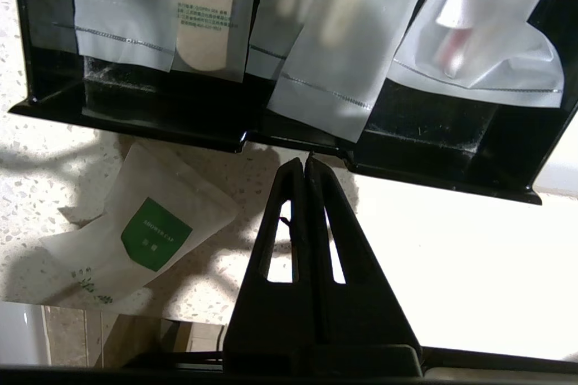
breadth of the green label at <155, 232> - 0.026 metres
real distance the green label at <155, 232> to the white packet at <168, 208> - 0.013 metres
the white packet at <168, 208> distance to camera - 0.177 metres
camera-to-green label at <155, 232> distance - 0.174 metres
